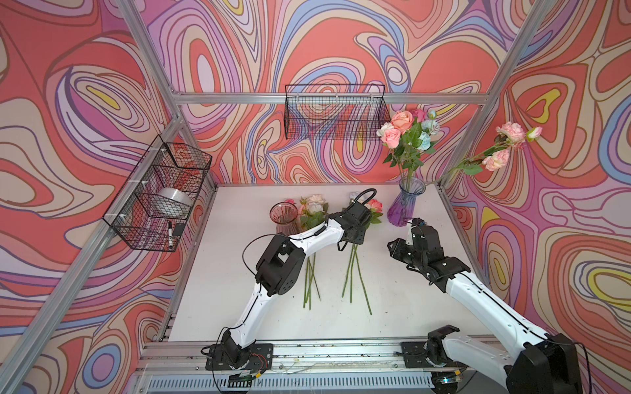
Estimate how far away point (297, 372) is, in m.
0.73
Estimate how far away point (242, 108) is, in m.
0.97
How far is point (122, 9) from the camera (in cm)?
69.2
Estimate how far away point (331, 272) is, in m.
0.93
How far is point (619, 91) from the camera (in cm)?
53.5
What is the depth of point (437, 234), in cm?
63.0
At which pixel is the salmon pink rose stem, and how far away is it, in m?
(402, 120), 0.779 m
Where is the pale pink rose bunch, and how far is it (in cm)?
(509, 135), 67.1 cm
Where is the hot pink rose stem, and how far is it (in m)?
(420, 115), 0.881 m
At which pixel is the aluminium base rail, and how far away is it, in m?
(372, 366), 0.738 m
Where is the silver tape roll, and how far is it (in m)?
(170, 196), 0.751 m
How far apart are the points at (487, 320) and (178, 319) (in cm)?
90.3
